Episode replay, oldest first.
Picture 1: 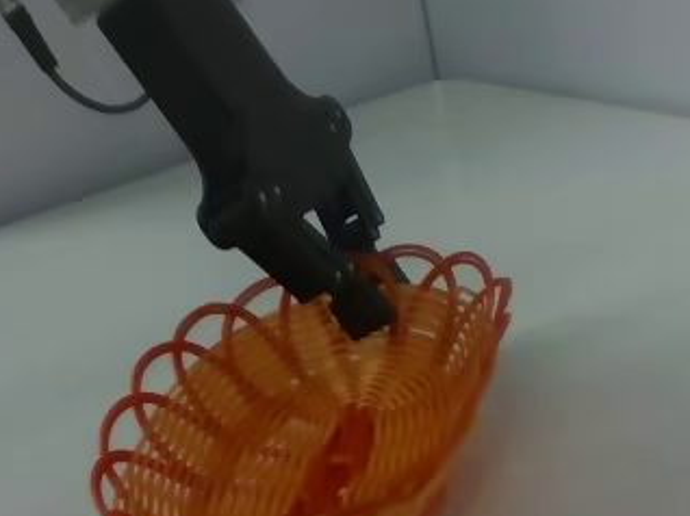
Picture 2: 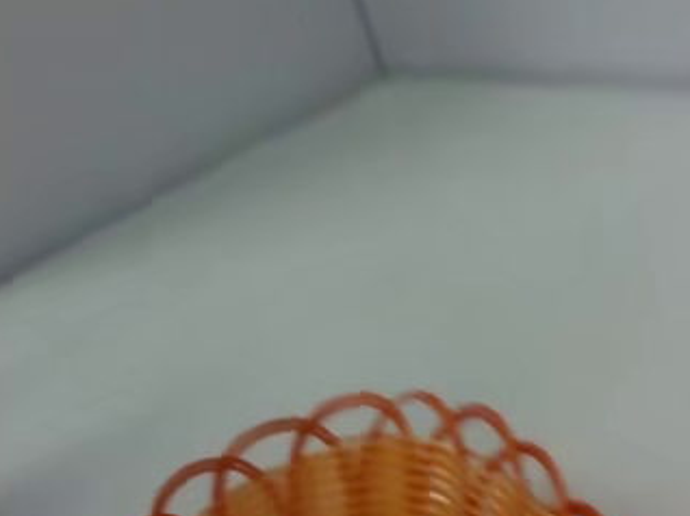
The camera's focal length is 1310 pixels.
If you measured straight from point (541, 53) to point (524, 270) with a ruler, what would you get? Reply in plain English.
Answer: About 25.9 centimetres apart.
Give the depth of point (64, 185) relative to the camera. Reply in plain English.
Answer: Point (64, 185) sits about 85.9 centimetres away.
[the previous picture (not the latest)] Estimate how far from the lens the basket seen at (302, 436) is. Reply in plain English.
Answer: 40.3 centimetres or so.
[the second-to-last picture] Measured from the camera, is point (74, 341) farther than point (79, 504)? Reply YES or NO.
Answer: YES
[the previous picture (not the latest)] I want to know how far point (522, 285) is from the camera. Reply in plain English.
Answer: That's 54.3 centimetres.
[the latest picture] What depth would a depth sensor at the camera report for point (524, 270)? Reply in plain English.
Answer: Around 56.0 centimetres.
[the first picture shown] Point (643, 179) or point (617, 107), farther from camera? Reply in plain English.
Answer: I think point (617, 107).
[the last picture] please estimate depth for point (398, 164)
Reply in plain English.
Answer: Estimated at 75.9 centimetres.
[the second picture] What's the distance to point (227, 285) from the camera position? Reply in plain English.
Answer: About 68.1 centimetres from the camera.
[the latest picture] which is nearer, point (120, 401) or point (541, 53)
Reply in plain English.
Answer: I'd say point (120, 401).
